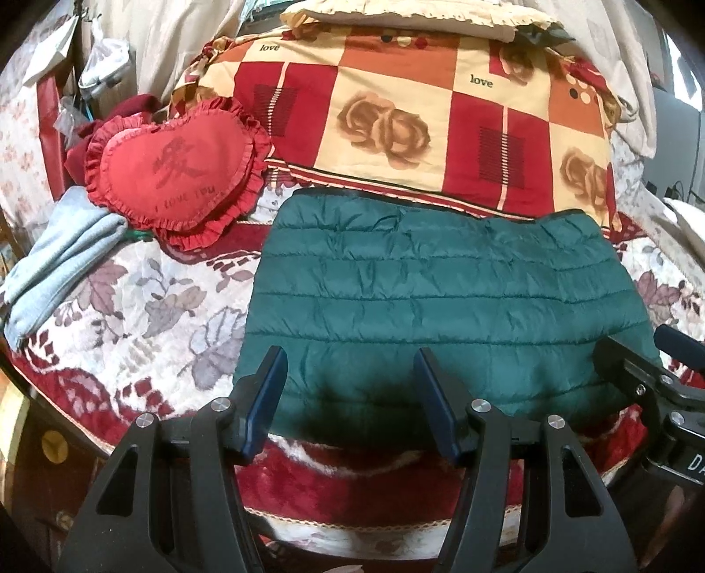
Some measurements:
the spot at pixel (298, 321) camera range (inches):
8
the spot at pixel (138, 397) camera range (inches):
10
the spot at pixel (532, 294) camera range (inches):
8
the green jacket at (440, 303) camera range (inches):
8
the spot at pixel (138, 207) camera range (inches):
16
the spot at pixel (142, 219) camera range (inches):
17
